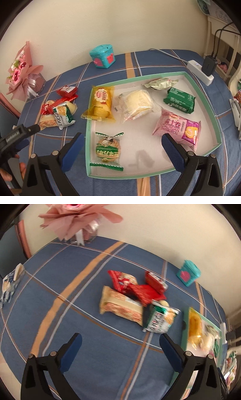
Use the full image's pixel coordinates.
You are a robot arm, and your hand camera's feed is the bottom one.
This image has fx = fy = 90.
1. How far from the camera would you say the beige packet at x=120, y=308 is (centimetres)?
roughly 17.8 centimetres
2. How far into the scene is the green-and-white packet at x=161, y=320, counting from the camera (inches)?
roughly 7.1 inches
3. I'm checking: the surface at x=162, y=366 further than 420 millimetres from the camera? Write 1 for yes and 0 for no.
0
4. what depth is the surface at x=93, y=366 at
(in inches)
roughly 6.0 inches
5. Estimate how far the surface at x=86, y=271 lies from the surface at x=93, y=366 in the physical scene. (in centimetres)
roughly 25.0 centimetres
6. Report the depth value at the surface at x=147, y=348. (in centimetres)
roughly 18.6 centimetres
